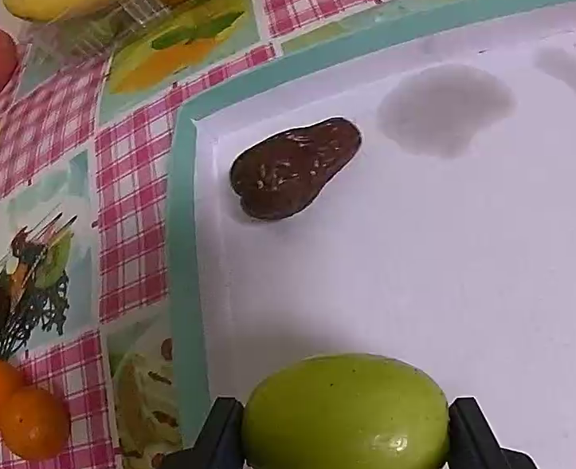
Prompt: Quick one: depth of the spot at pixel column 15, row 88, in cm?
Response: Approximately 40.7 centimeters.

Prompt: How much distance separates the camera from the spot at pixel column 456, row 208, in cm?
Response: Approximately 17.9 centimeters.

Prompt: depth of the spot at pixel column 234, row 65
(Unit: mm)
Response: Approximately 262 millimeters.

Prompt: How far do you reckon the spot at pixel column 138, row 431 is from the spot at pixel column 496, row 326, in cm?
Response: Approximately 15.6 centimeters.

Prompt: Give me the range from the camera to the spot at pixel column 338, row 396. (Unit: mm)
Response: Approximately 101 millimeters.

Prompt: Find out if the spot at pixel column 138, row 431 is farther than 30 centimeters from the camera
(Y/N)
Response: N.

